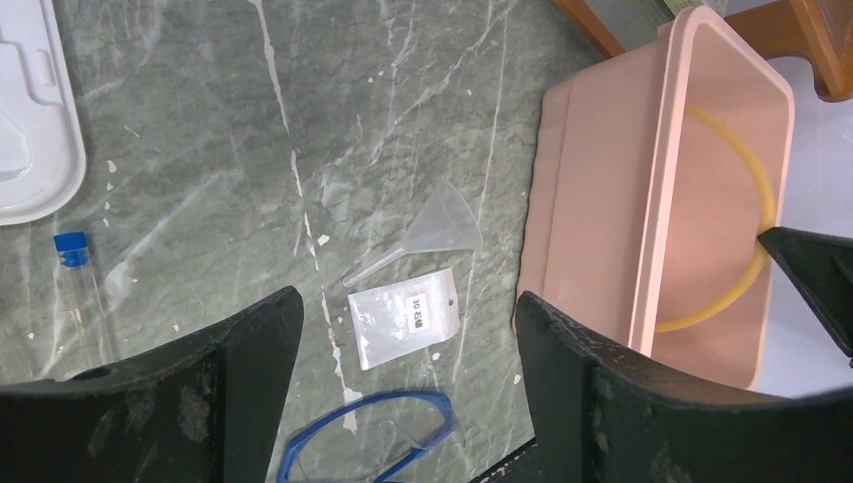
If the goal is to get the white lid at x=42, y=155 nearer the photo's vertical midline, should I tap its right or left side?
Left.
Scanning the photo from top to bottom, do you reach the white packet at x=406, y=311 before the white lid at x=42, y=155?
No.
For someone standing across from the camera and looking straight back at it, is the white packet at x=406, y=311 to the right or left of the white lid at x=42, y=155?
Left.
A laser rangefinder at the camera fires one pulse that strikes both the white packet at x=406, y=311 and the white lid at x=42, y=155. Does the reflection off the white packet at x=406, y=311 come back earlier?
No.
